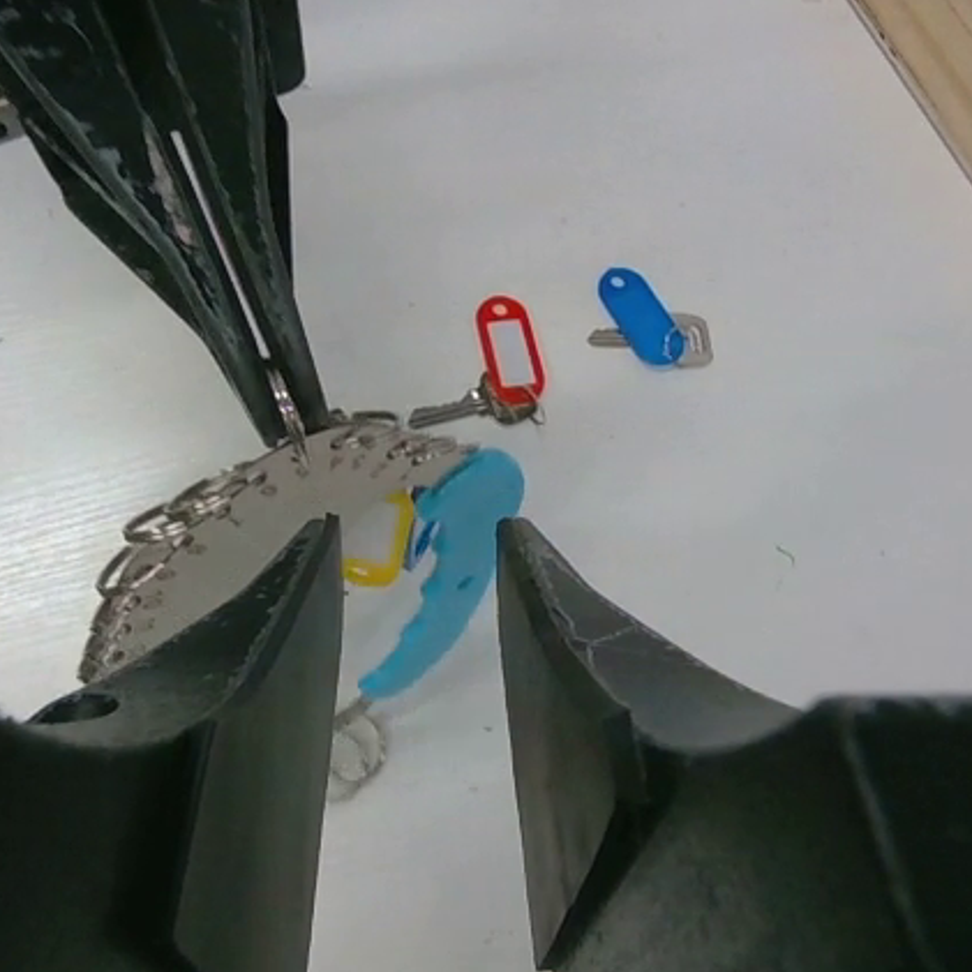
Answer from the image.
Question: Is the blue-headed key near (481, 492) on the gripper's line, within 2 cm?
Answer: no

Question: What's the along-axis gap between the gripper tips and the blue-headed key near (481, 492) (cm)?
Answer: 3.9 cm

